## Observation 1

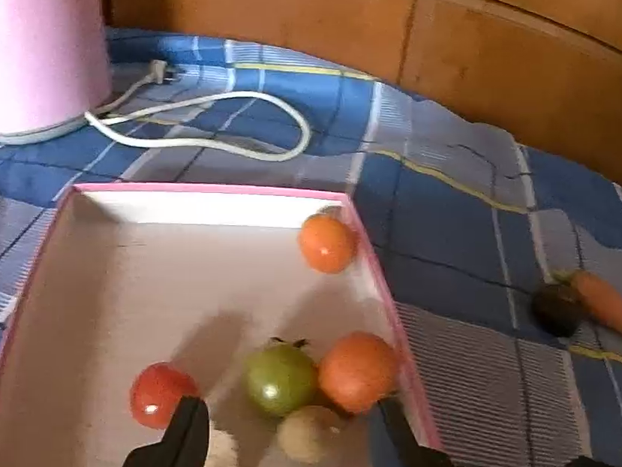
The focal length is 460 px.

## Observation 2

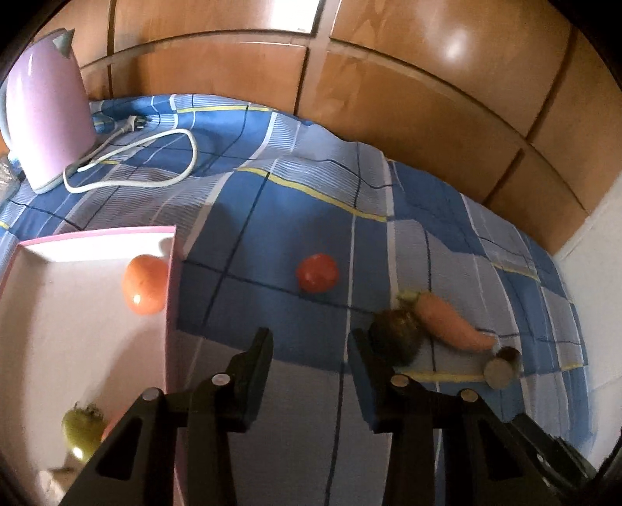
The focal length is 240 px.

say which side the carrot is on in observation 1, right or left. right
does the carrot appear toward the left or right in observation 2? right
